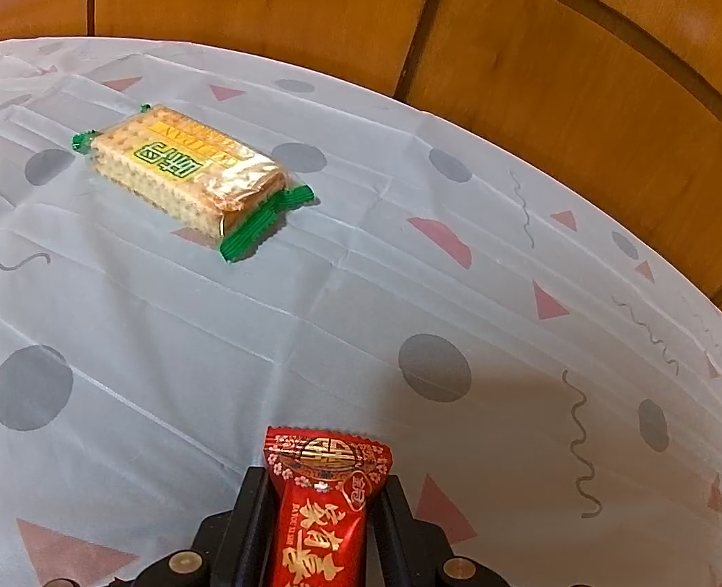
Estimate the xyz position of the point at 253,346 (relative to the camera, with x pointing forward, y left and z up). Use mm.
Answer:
(139, 36, -17)

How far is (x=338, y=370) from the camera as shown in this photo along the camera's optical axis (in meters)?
0.143

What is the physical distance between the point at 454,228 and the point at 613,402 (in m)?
0.121

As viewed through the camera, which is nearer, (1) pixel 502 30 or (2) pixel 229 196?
(2) pixel 229 196

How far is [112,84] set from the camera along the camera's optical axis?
9.58 inches

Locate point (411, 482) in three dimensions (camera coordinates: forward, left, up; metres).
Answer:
(0.125, -0.017, -0.059)

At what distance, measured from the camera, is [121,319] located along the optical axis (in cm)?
12.9

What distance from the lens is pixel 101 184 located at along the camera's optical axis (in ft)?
0.557

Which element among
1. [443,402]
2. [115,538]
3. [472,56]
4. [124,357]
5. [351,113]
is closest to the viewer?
[115,538]

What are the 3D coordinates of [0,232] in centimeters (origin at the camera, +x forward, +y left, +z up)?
(13.7, 15.5, 3.6)

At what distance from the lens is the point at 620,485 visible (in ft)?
0.492

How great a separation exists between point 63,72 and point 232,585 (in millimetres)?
377

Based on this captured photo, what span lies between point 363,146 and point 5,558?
10.31 inches

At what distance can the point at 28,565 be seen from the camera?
6.9 cm

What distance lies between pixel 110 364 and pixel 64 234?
71mm

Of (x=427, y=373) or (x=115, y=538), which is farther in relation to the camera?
(x=427, y=373)

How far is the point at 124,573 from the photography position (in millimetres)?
79

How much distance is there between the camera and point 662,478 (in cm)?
16.0

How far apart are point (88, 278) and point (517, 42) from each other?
0.342m

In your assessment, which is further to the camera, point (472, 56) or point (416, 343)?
point (472, 56)

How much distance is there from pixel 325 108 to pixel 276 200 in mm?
129

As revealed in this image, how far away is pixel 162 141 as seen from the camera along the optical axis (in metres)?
0.172

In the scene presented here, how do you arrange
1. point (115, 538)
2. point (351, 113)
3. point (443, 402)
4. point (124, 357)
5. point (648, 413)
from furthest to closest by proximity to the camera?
point (351, 113)
point (648, 413)
point (443, 402)
point (124, 357)
point (115, 538)
